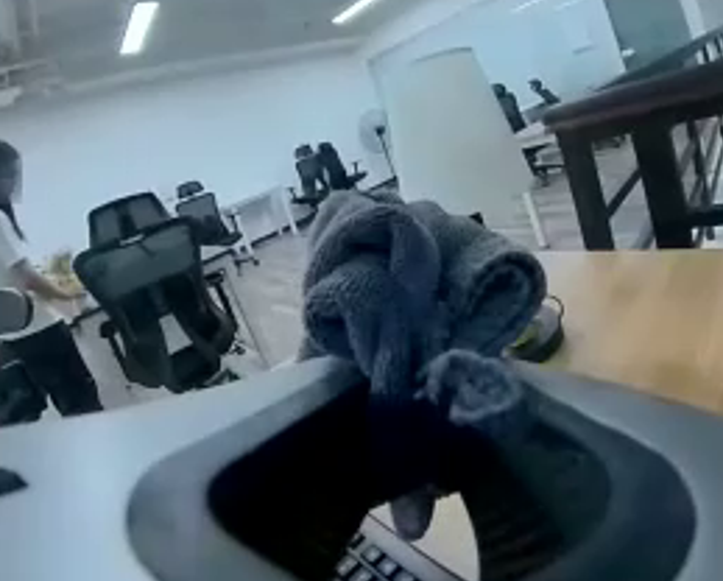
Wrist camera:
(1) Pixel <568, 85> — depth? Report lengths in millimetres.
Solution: Close to 4143 millimetres.
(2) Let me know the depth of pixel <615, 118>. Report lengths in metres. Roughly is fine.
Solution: Around 0.55 metres.
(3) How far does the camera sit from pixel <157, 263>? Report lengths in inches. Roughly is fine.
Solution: About 65 inches from the camera.
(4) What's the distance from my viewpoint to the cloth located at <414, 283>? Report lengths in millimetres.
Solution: The camera is 91 millimetres from the cloth located at <414, 283>.
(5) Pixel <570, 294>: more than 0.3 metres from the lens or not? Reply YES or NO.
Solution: YES.
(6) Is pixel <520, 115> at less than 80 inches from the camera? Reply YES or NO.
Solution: NO.
